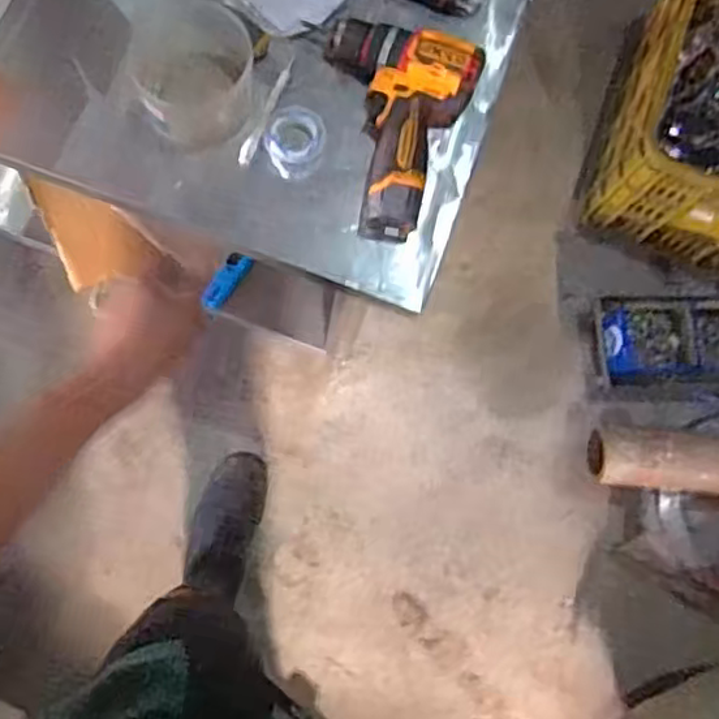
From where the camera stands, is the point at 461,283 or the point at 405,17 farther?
the point at 461,283

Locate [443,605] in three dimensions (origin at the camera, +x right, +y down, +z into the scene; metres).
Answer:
(0.139, 0.417, 1.442)

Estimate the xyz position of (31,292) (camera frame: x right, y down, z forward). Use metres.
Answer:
(-0.627, -0.127, 1.457)

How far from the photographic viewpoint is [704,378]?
1.432 metres

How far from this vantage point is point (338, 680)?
4.600 ft

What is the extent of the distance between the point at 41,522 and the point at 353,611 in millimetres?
564

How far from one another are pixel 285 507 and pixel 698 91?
1.076 meters

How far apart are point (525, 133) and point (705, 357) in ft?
1.715

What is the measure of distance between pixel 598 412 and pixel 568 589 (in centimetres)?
30.5

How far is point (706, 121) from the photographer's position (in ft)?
4.959

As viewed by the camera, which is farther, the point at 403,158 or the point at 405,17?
the point at 405,17

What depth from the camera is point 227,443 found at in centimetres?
142.7

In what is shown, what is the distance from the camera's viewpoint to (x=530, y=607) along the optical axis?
4.739 feet

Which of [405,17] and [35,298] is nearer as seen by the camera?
[405,17]

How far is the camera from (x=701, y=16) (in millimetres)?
1464

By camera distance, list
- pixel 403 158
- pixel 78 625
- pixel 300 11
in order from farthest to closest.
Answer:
pixel 78 625 → pixel 300 11 → pixel 403 158

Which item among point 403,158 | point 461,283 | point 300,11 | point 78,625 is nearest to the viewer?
point 403,158

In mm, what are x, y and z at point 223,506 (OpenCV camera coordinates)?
(-242, 256, 1413)

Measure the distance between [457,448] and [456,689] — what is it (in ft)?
1.297

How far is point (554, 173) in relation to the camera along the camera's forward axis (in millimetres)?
1581

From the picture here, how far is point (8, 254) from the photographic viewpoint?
1430 mm

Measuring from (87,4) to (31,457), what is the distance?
0.560 meters

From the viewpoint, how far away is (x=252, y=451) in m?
1.436
